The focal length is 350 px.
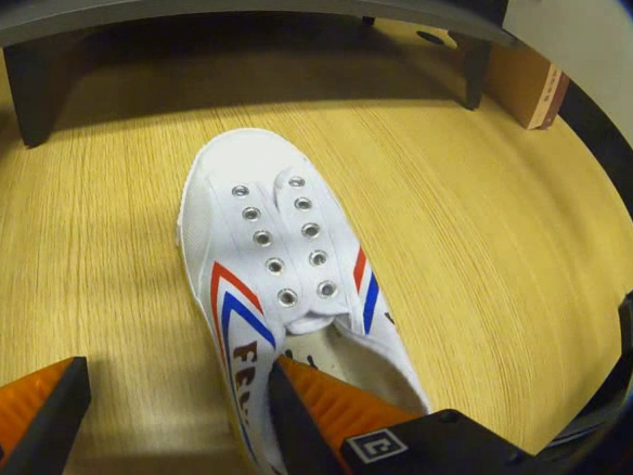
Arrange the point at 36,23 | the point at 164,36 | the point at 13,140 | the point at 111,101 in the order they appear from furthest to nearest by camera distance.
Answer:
the point at 164,36 > the point at 111,101 > the point at 13,140 > the point at 36,23

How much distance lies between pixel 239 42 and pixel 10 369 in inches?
15.84

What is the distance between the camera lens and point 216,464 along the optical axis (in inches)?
5.36

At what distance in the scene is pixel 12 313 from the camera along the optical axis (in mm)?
130

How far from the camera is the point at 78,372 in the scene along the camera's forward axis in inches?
4.28

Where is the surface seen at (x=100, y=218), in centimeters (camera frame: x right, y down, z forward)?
(-12.8, -1.2, 17.8)

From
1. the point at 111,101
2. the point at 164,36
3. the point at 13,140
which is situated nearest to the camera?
the point at 13,140

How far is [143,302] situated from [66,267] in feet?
0.171

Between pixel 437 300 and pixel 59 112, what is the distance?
336 mm

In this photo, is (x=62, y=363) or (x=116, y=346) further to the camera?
(x=116, y=346)

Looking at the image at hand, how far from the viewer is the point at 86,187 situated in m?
0.186

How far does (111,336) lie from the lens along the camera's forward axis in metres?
0.148

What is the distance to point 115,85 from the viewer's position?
246 millimetres

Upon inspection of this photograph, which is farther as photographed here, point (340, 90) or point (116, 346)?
point (340, 90)

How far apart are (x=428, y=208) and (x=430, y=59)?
321mm

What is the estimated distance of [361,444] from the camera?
82 millimetres

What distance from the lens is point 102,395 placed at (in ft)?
0.435

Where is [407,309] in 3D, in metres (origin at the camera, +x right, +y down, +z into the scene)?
(0.061, 0.050, 0.213)

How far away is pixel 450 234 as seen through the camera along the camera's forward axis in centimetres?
25.4

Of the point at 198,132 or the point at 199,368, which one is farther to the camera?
the point at 198,132

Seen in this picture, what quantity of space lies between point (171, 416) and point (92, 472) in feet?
0.185

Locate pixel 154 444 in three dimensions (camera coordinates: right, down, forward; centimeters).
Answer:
(-6.5, 11.9, 13.1)

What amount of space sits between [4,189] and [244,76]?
24.1 centimetres
